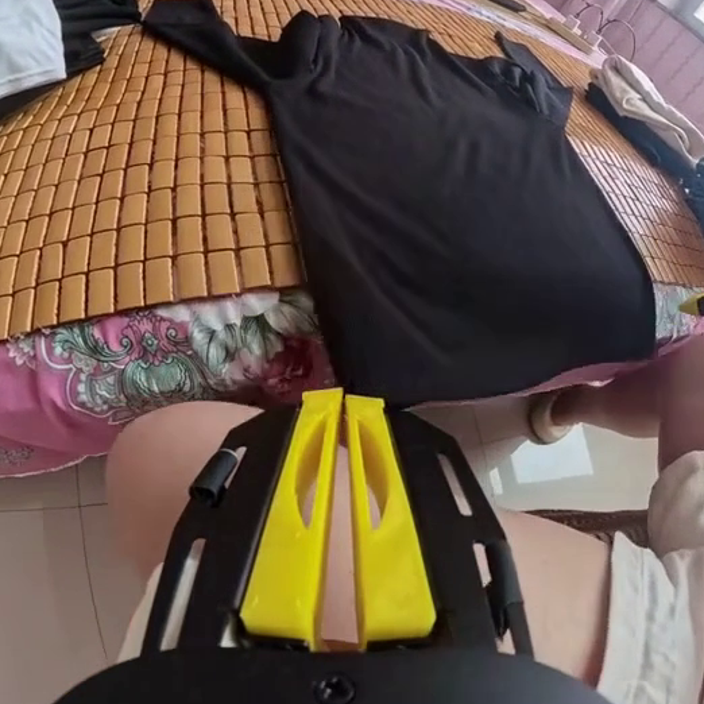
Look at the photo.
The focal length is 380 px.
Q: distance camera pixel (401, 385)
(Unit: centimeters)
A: That's 32.3 cm.
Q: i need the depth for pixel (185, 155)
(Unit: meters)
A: Depth: 0.337 m.
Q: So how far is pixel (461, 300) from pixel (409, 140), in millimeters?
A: Looks like 213 mm.
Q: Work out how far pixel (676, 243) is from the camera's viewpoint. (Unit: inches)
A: Approximately 20.6 in.
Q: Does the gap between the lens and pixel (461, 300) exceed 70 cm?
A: No.
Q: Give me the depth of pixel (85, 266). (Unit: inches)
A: Depth: 10.6 in.
